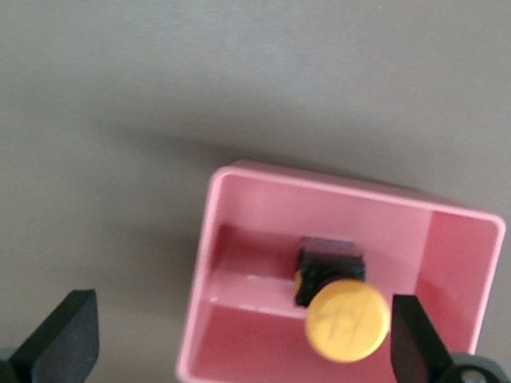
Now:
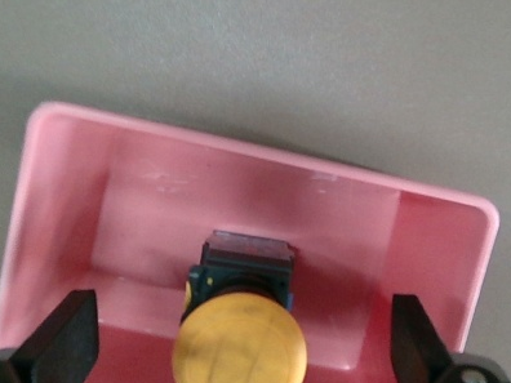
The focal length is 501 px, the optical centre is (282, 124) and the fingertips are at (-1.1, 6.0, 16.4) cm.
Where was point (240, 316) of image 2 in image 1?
[348, 294]
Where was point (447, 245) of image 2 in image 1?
[469, 245]
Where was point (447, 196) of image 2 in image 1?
[467, 213]
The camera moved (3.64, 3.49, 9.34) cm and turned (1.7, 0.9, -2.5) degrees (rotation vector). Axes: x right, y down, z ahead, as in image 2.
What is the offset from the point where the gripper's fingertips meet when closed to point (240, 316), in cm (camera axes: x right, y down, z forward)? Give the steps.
In image 1: (348, 294)
Lens distortion: small
Without the rotation = (348, 294) rotated by (-1.7, -0.9, 2.5) degrees = (333, 313)
Parallax in x = 333 - 240 = 93 px
Pixels from centre = 333 - 282 = 51 px
Depth = (focal length * move right - pixels from centre * move ahead) / parallax = (501 * 3.64 - 51 * 9.34) / 93 = (1823.64 - 476.34) / 93 = 1347.3 / 93 = 14.5 cm
Right of the camera = (x - centre x) * depth / focal length = (240 - 282) * 14.5 / 501 = -1.2 cm
Down from the camera = (y - centre y) * depth / focal length = (316 - 124) * 14.5 / 501 = 5.6 cm
Offset = (right, down, depth) - fingertips = (-1.2, 5.6, 14.5) - (-1.1, 6.0, 16.4) = (-0.1, -0.4, -1.9) cm
Would closing now pinch that exact spot? yes
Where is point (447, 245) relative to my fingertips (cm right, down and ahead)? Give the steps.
In image 1: (469, 245)
Lens distortion: small
Without the rotation = (469, 245) rotated by (-1.7, -0.9, 2.5) degrees = (456, 268)
Parallax in y = 268 - 245 = 23 px
Pixels from centre = 268 - 124 = 144 px
Depth = (focal length * move down - pixels from centre * move ahead) / parallax = (501 * 3.49 - 144 * 9.34) / 23 = (1748.49 - 1344.96) / 23 = 403.53 / 23 = 17.5 cm
Right of the camera = (x - centre x) * depth / focal length = (447 - 282) * 17.5 / 501 = 5.8 cm
Down from the camera = (y - centre y) * depth / focal length = (245 - 124) * 17.5 / 501 = 4.2 cm
Offset = (right, down, depth) - fingertips = (5.8, 4.2, 17.5) - (-1.1, 6.0, 16.4) = (6.9, -1.8, 1.1) cm
Would closing now pinch that exact spot? no
